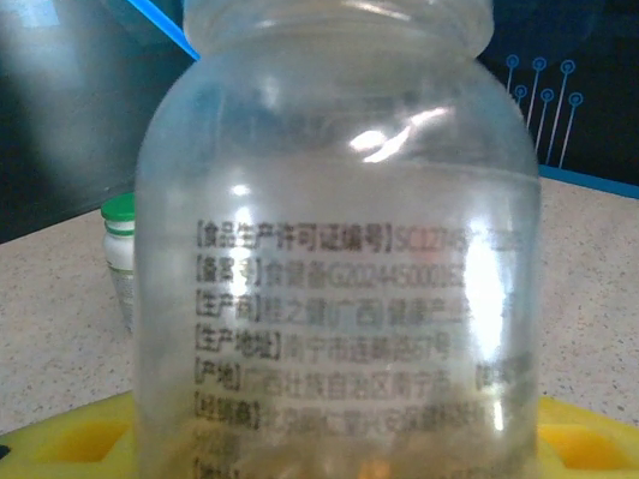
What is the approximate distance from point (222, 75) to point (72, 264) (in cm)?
46.5

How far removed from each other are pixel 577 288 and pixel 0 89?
0.57m

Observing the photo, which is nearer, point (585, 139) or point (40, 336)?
point (40, 336)

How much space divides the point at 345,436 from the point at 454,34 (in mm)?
52

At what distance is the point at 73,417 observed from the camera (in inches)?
2.88

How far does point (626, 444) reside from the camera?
0.06 meters

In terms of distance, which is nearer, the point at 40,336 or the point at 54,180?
the point at 40,336

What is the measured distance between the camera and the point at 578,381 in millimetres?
310

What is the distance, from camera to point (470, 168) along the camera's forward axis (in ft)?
0.18

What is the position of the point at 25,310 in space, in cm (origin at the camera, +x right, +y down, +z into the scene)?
(-25.1, 6.0, 40.1)

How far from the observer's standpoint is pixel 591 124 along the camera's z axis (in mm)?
599

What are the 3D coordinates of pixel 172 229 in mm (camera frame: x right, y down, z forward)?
(-17, -1, 55)

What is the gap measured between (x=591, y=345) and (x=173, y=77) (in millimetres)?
542

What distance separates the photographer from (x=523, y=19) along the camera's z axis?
0.61 m

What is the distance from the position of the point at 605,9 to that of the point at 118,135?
23.68 inches

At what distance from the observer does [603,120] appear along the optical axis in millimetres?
587

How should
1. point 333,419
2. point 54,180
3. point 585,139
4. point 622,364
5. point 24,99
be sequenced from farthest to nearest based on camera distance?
point 585,139
point 54,180
point 24,99
point 622,364
point 333,419

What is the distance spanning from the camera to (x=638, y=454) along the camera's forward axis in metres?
0.06

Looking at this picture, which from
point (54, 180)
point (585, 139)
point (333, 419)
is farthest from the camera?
point (585, 139)

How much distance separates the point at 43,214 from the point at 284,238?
1.863 ft

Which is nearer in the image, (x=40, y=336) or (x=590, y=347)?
(x=590, y=347)

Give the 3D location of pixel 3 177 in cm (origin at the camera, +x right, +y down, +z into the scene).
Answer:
(-32.9, -6.5, 48.5)

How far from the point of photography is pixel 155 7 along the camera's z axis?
546mm
